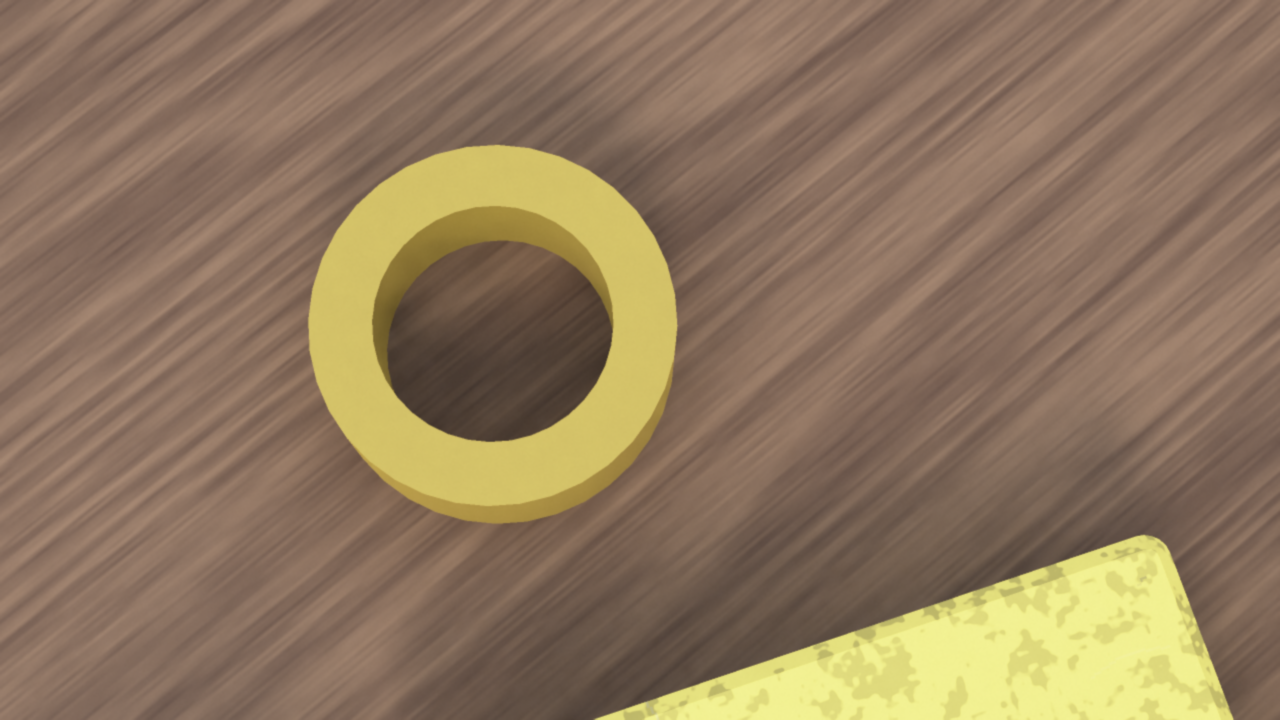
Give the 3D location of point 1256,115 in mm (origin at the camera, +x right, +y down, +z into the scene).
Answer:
(89, -35, 328)

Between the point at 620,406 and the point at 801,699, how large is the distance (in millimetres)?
45

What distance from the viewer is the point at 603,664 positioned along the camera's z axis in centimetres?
31.3

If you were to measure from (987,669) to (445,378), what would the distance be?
3.41 inches

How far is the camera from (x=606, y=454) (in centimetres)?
29.9

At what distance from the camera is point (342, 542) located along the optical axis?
0.316 meters

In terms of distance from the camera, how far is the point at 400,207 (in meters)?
0.305

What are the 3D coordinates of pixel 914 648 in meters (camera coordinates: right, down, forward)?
(0.034, 0.036, 0.286)

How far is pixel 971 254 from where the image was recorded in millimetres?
324

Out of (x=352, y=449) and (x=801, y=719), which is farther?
(x=352, y=449)

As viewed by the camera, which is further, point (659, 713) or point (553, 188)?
point (553, 188)

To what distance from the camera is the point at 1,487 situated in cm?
31.7

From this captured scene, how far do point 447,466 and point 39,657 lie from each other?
0.212 ft

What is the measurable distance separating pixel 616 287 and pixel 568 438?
0.021 m

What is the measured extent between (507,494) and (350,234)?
0.134ft

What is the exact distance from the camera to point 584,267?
0.318 meters

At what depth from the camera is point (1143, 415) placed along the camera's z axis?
0.320 m

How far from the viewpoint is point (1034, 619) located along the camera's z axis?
0.942 ft

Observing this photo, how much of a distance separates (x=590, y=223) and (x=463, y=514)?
4.3 cm

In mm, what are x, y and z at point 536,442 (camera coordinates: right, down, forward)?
(-14, 11, 299)
